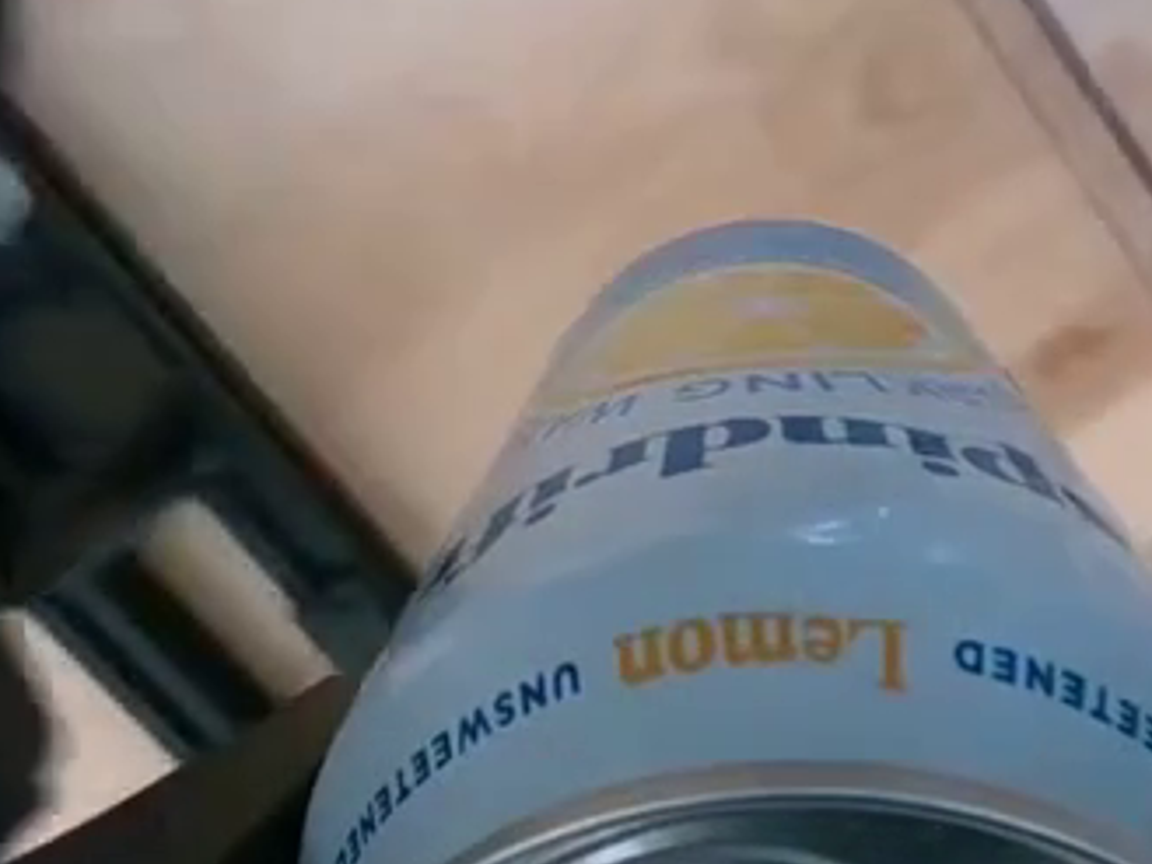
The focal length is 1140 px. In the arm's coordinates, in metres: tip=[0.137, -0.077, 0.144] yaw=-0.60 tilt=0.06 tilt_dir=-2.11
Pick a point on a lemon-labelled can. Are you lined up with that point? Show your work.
Lemon-labelled can: pixel (810, 809)
Going straight down, the gripper lands at: (694, 306)
Gap right in the picture ≈ -0.002 m
Gap up in the picture ≈ 0.025 m (as if seen from straight overhead; perspective puts the point's pixel below the landing spot)
Picture right, in the arm's axes = (cos(yaw), sin(yaw)) = (cos(-0.60), sin(-0.60)) = (0.825, -0.565)
Picture up, in the arm's axes = (-sin(yaw), cos(yaw)) = (0.565, 0.825)
Move = gap right × picture right + gap up × picture up = -0.002 × (0.825, -0.565) + 0.025 × (0.565, 0.825) = (0.012, 0.022) m
Target = tip + move = (0.137, -0.077) + (0.012, 0.022) = (0.149, -0.055) m
Length of the move = √(0.012² + 0.022²) = 0.025 m
Lined up (within 0.02 m)? 0.025 ≥ 0.02, so no
